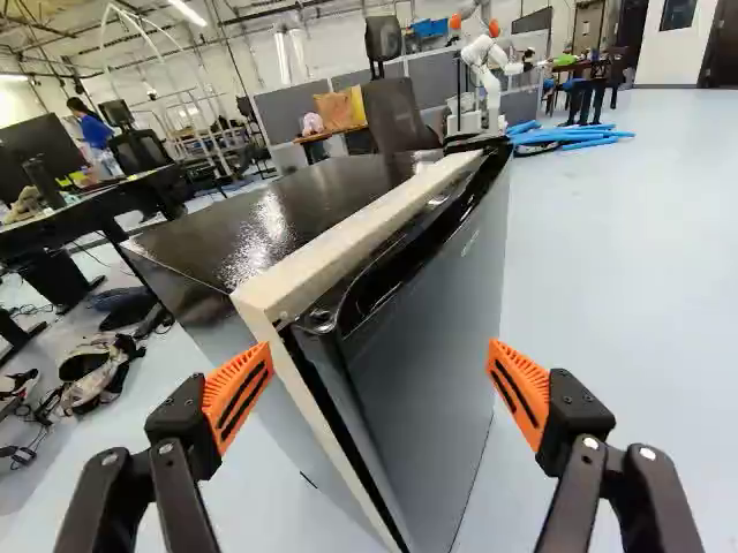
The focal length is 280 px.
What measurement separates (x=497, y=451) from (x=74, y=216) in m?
1.887

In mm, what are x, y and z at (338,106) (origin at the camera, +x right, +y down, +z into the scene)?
(-396, -1717, 2554)

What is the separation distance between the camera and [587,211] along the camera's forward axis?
6.107ft

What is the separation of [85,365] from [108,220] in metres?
0.739

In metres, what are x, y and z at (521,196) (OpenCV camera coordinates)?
(1.170, -0.771, 2.266)

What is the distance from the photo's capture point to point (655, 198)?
1829 millimetres

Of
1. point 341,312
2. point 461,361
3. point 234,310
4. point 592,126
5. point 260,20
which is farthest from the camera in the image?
point 260,20

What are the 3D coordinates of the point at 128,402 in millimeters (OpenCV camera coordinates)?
(-1143, 513, 1220)

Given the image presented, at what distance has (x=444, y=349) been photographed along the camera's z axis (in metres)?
0.350

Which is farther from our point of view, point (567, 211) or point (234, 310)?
point (567, 211)

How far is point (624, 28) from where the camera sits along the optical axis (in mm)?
5448

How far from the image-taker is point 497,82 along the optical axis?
102.07 inches

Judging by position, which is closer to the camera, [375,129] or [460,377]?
[460,377]

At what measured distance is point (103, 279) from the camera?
260.6 centimetres

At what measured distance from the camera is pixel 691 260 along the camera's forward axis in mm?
1277

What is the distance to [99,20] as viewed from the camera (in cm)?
404.5

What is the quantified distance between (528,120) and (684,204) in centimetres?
245.5

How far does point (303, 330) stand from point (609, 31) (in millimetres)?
9446

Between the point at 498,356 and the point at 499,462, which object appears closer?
the point at 498,356

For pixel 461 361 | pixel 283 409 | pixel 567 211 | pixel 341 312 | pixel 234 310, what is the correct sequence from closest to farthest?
pixel 341 312, pixel 234 310, pixel 283 409, pixel 461 361, pixel 567 211

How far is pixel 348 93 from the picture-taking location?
2.511 meters

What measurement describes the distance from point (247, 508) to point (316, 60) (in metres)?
7.599

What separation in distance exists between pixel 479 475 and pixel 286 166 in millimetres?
3492
